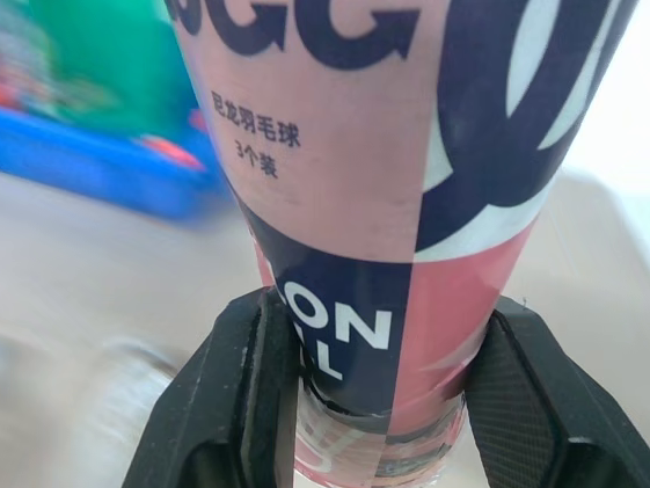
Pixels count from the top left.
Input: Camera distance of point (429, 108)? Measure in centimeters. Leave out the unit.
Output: 4.4
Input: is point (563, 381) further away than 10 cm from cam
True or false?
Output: false
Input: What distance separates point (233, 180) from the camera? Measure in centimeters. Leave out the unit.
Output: 6.0
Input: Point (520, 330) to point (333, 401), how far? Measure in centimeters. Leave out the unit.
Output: 3.2
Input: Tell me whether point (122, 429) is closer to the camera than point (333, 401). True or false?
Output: false
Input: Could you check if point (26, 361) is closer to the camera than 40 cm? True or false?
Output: true
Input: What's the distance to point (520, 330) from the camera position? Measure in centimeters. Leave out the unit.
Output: 7.0
